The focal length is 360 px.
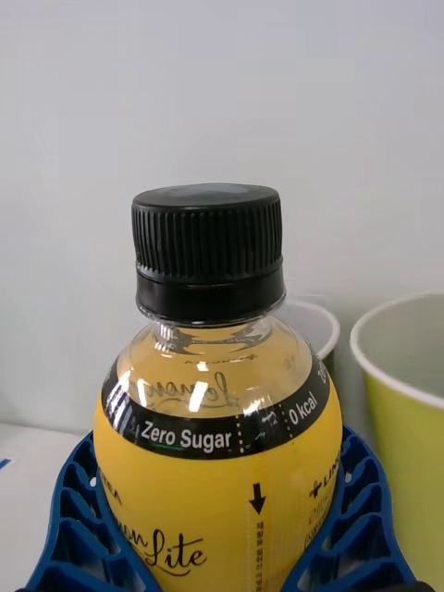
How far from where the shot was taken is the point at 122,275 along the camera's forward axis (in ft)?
1.526

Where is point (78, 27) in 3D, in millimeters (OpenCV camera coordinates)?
(-148, -279, 372)

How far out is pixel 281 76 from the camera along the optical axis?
0.329 metres

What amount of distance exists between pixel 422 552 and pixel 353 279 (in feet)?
0.757

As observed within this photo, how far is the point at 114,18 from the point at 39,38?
95 millimetres

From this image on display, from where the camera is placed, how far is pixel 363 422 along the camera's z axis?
1.375 feet

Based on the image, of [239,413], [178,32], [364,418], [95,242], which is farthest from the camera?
[95,242]

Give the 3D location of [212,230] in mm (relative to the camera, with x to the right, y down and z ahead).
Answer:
(-2, -14, 80)

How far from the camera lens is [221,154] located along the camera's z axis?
0.371 metres

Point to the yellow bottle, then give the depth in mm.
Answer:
(217, 445), 82 mm

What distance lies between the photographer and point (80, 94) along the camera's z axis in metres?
0.397

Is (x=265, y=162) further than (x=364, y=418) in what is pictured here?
No

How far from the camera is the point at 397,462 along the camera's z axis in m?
0.255

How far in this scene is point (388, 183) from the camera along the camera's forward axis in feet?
1.060

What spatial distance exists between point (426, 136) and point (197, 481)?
0.334 m

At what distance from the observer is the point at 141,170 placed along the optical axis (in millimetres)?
405

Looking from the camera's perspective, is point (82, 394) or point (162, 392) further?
point (82, 394)

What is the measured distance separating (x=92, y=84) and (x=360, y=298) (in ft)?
1.199
